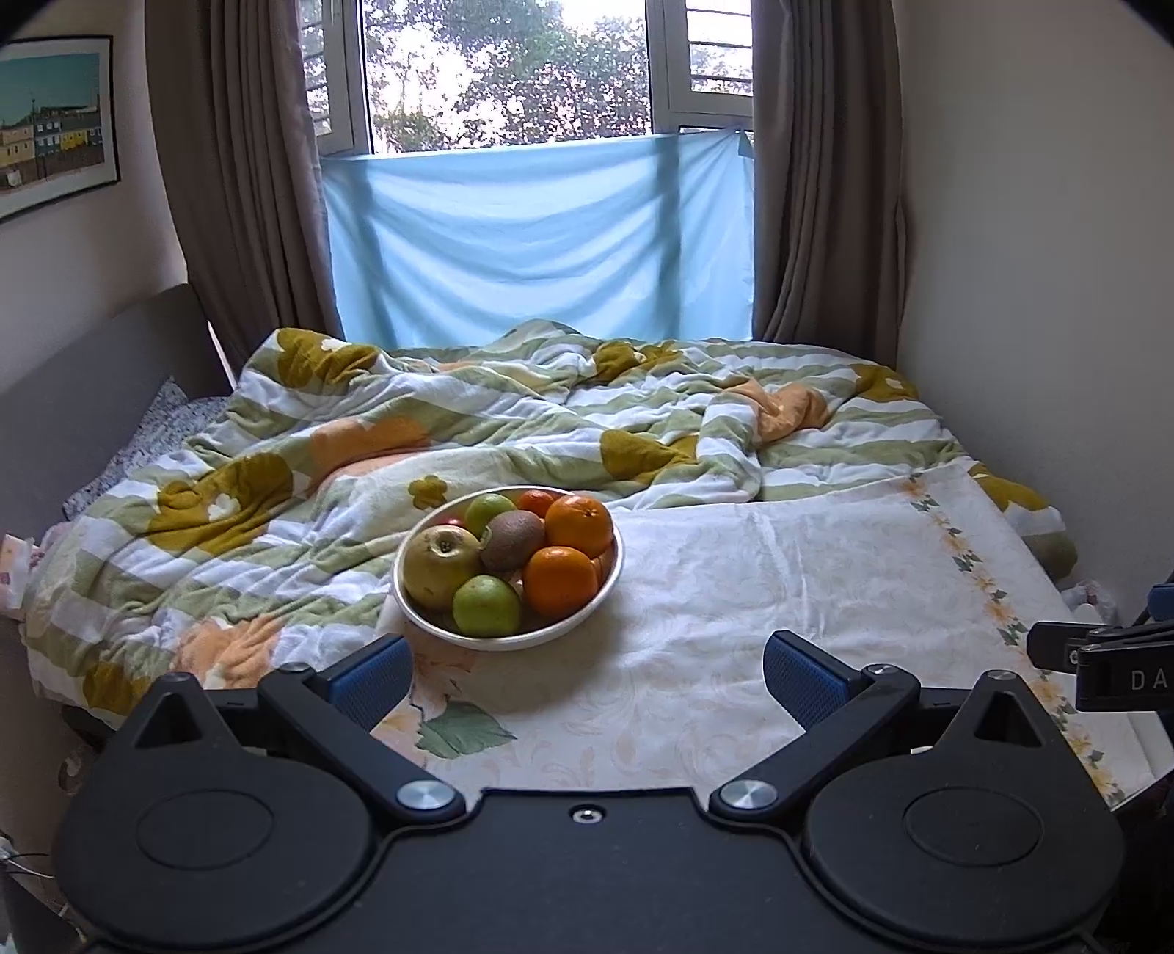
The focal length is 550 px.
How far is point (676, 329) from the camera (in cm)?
163.3
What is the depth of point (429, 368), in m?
1.122
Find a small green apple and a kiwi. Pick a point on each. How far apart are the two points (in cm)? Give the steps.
Small green apple: pixel (486, 606), depth ≈ 38.4 cm
Kiwi: pixel (513, 541), depth ≈ 41.4 cm
Difference in the image plane ≈ 4.8 cm
Depth difference = 41.4 − 38.4 = 3.0 cm
Total distance = √(difference in the image plane² + depth difference²) = √(4.8² + 3.0²) = 5.7 cm
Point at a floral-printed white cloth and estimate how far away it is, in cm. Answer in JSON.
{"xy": [770, 588], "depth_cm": 44.4}
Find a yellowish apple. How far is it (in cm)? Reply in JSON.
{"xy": [441, 557], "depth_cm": 40.8}
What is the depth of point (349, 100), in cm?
115.1
